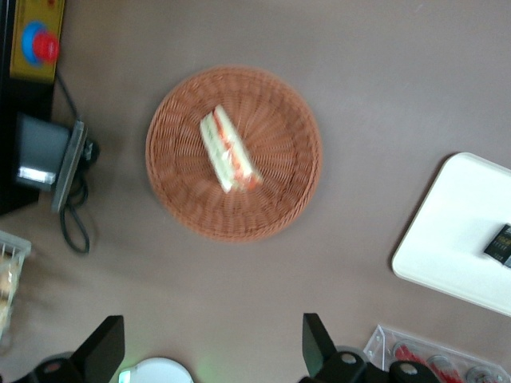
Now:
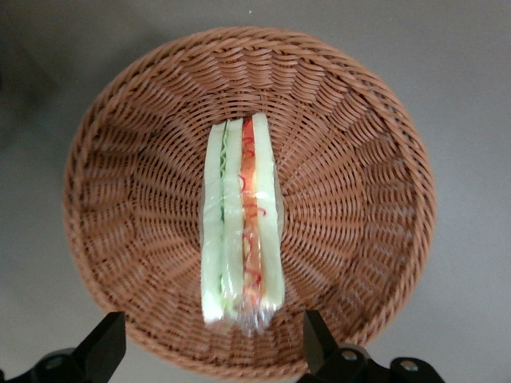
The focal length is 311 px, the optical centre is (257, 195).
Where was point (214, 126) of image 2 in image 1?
[201, 121]
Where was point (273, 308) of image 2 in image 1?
[248, 174]
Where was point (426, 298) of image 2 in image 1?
[347, 159]
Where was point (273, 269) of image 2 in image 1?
[243, 160]
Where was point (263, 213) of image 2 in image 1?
[233, 143]
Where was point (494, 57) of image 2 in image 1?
[314, 28]
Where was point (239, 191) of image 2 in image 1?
[221, 140]
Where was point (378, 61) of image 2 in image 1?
[262, 55]
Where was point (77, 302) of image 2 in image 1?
[175, 240]
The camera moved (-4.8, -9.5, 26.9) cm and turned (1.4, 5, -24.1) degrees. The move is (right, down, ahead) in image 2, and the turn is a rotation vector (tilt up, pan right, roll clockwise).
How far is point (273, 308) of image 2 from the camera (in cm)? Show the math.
Same point in image 1: (248, 174)
Lens distortion: small
Corrected for the turn = (248, 174) rotated by (-1.4, -5, 24.1) degrees = (229, 174)
Disparity in y = 174 - 308 = -134 px
Pixels from centre = 174 - 195 = -21 px
Depth = (focal length * move down - pixels from centre * move ahead) / disparity = (311 * (-9.5) - (-21) * 26.9) / (-134) = (-2954.5 - (-564.9)) / (-134) = -2389.6 / (-134) = 17.8 cm
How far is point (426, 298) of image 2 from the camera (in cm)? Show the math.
Same point in image 1: (347, 159)
Lens distortion: small
Corrected for the turn = (347, 159) rotated by (-1.4, -5, 24.1) degrees = (324, 201)
Disparity in x = 324 - 426 = -102 px
Pixels from centre = 324 - 257 = 67 px
Depth = (focal length * move right - pixels from centre * move ahead) / disparity = (311 * (-4.8) - 67 * 26.9) / (-102) = (-1492.8 - 1802.3) / (-102) = -3295.1 / (-102) = 32.3 cm
